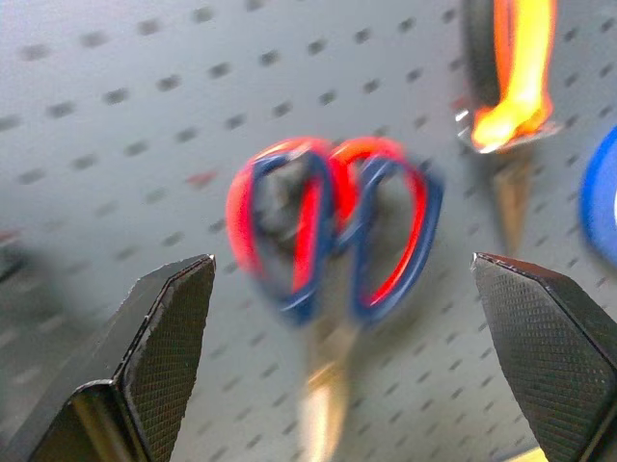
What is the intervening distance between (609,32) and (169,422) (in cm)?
29.2

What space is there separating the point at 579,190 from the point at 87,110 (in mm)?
288

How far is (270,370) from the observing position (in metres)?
0.232

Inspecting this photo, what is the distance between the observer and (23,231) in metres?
0.185

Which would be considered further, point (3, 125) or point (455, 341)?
point (455, 341)

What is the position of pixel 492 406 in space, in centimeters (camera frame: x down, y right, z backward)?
(13.4, 14.2, -29.2)

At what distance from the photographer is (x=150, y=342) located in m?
0.066

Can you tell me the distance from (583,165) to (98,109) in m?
0.278

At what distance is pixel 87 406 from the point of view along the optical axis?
56 millimetres

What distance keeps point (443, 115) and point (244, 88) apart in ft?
0.359

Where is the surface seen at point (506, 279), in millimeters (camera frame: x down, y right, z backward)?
(10, 47, -89)

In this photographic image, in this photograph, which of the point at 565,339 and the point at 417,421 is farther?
the point at 417,421

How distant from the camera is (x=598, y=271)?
0.274 metres

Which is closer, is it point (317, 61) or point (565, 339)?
point (565, 339)

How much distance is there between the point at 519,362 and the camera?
8.4cm

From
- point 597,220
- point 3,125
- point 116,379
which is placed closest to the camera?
point 116,379

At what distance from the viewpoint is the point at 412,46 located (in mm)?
197

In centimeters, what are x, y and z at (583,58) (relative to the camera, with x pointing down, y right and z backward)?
(-10.4, 16.0, -21.7)

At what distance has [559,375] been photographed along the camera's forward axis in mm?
70

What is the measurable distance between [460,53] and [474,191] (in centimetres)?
7.8

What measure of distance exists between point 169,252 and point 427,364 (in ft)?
0.607

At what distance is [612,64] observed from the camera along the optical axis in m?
0.220

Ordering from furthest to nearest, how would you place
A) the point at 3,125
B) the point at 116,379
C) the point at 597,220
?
the point at 597,220 → the point at 3,125 → the point at 116,379
